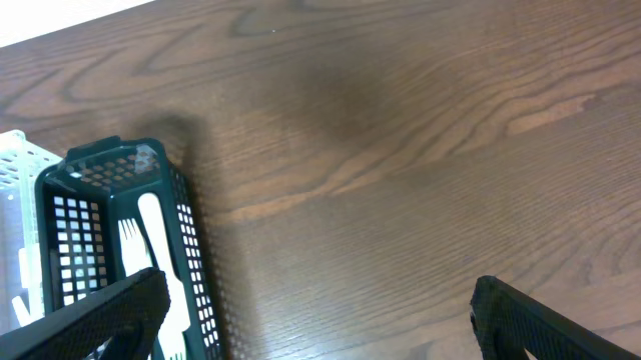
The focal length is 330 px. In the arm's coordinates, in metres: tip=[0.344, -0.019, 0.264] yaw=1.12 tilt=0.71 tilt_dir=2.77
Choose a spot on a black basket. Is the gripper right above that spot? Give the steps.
Black basket: at (90, 188)
Spot straight below the gripper: (334, 277)
Error right in the picture: about -0.266 m
Error up in the picture: about 0.091 m
Picture right, in the arm's axes = (cos(yaw), sin(yaw)) = (cos(1.12), sin(1.12)) = (0.436, 0.900)
Picture up, in the arm's axes = (-sin(yaw), cos(yaw)) = (-0.900, 0.436)
Move = error right * picture right + error up * picture up = -0.266 * (0.436, 0.900) + 0.091 * (-0.900, 0.436) = (-0.198, -0.200) m
Goal = tip + move = (0.344, -0.019) + (-0.198, -0.200) = (0.146, -0.219) m
Length of the move = sqrt((-0.198)^2 + (-0.200)^2) = 0.281 m
Lined up (within 0.02 m)? 0.281 >= 0.02, so no
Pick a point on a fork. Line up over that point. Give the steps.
Fork: at (136, 258)
Spot straight below the gripper: (334, 277)
Error right in the picture: about -0.221 m
Error up in the picture: about 0.018 m
Picture right, in the arm's axes = (cos(yaw), sin(yaw)) = (cos(1.12), sin(1.12)) = (0.436, 0.900)
Picture up, in the arm's axes = (-sin(yaw), cos(yaw)) = (-0.900, 0.436)
Move = error right * picture right + error up * picture up = -0.221 * (0.436, 0.900) + 0.018 * (-0.900, 0.436) = (-0.113, -0.191) m
Goal = tip + move = (0.344, -0.019) + (-0.113, -0.191) = (0.231, -0.210) m
Length of the move = sqrt((-0.113)^2 + (-0.191)^2) = 0.222 m
Lined up before the move (within 0.02 m)? 0.222 >= 0.02, so no
